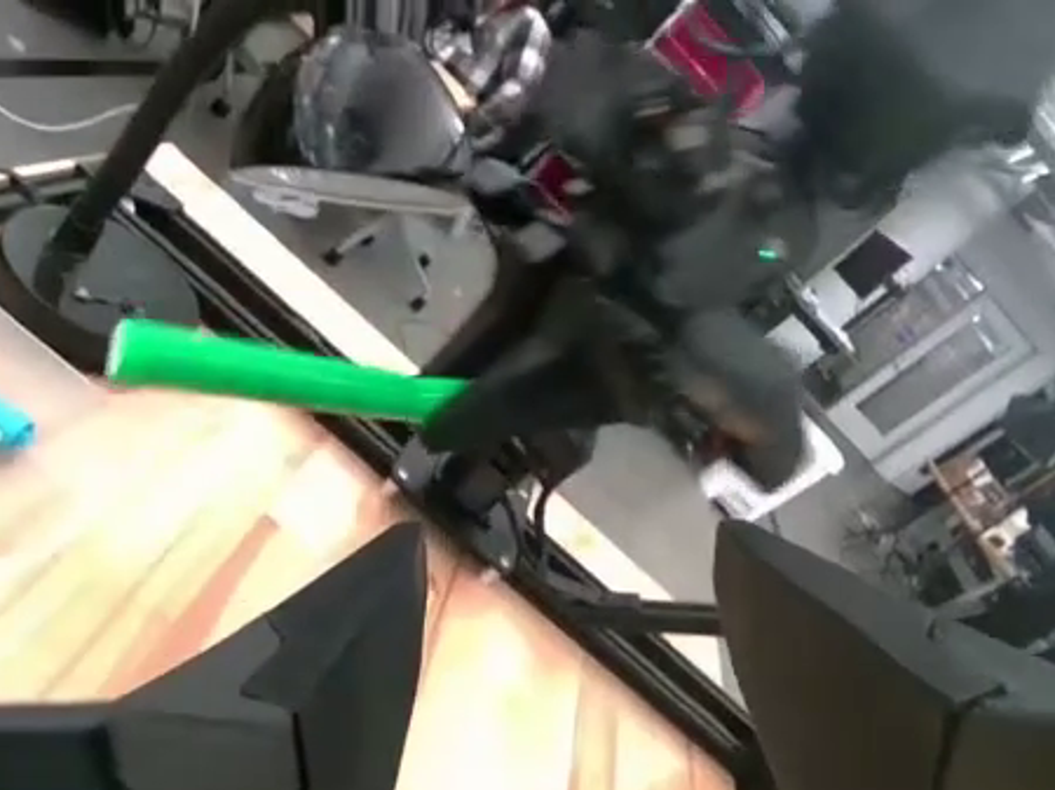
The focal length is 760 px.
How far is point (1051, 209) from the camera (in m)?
4.695
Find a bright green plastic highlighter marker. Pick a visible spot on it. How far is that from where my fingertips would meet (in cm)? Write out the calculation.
Where the fingertips would meet: at (578, 562), depth ~ 11.0 cm
Bright green plastic highlighter marker: at (165, 355), depth ~ 20.5 cm
Ahead = object depth - fingertip depth = 20.5 - 11.0 = 9.5 cm
Right of the fingertips ~ -10.3 cm
Down from the fingertips ~ -3.9 cm
Straight-line distance = sqrt(ahead**2 + right**2 + down**2) = sqrt(9.5**2 + (-10.3)**2 + (-3.9)**2) = 14.5 cm
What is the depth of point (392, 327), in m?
2.781
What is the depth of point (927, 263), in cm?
498.7
